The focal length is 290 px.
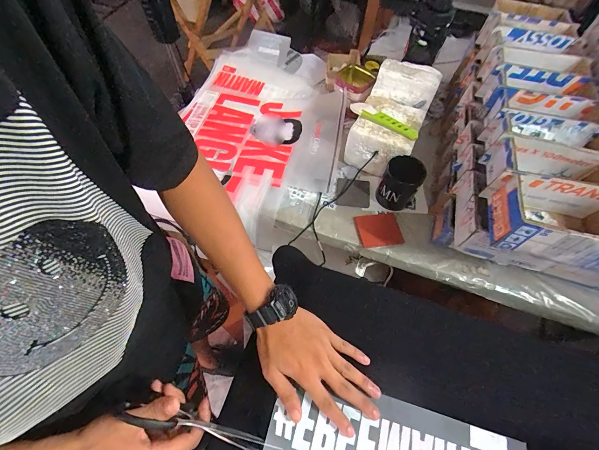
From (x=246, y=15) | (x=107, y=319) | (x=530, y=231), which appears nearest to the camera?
(x=107, y=319)

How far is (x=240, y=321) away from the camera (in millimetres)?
1185

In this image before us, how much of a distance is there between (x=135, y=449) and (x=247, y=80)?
888 mm

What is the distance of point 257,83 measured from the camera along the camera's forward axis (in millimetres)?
876

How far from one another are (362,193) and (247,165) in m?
0.282

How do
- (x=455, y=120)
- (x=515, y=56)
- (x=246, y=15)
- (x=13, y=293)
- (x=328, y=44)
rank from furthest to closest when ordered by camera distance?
(x=328, y=44) → (x=246, y=15) → (x=455, y=120) → (x=515, y=56) → (x=13, y=293)

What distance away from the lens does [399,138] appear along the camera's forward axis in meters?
0.613

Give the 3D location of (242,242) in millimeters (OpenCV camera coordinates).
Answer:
(-69, 22, 352)

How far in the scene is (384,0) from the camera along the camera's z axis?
132.7 centimetres

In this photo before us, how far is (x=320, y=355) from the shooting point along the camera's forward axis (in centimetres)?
35.6

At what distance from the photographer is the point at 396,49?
3.604 feet

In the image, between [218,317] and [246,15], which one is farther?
[246,15]

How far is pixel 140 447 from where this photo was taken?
0.984 ft

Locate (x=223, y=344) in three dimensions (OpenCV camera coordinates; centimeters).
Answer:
(-30.8, 48.1, 116.1)

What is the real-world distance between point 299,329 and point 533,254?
1.212 feet

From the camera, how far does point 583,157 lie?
1.477 feet

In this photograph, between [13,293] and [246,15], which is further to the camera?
[246,15]

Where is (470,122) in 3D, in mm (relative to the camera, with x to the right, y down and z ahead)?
(343, -206, 580)

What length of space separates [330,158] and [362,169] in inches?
3.65

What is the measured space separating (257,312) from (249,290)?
0.094 feet

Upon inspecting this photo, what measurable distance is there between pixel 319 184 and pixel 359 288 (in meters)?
0.255

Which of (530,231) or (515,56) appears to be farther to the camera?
(515,56)

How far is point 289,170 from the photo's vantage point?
68.6cm
